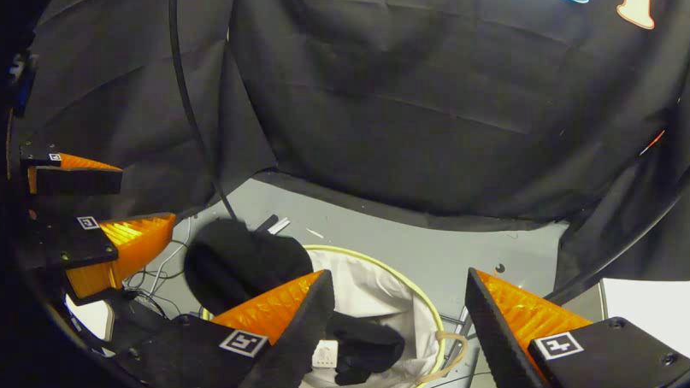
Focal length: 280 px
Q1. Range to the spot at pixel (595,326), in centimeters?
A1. 5.8

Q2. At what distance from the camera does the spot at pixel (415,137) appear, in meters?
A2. 0.883

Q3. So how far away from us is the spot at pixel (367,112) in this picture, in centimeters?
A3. 86.4

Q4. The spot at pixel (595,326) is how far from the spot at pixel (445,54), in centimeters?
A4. 81.6

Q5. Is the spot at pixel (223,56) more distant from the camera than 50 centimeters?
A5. Yes.

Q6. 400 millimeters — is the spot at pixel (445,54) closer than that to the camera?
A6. No.

